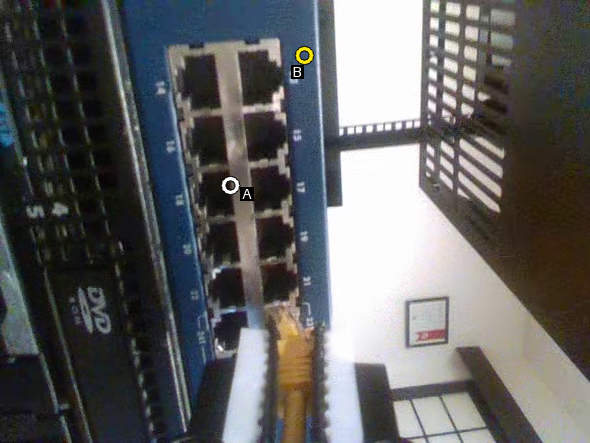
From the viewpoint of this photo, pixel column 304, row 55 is one hundred thirty-five millimetres away.
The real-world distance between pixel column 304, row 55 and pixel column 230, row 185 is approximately thirty-seven millimetres.
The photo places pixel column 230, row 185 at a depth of one hundred forty-five millimetres.
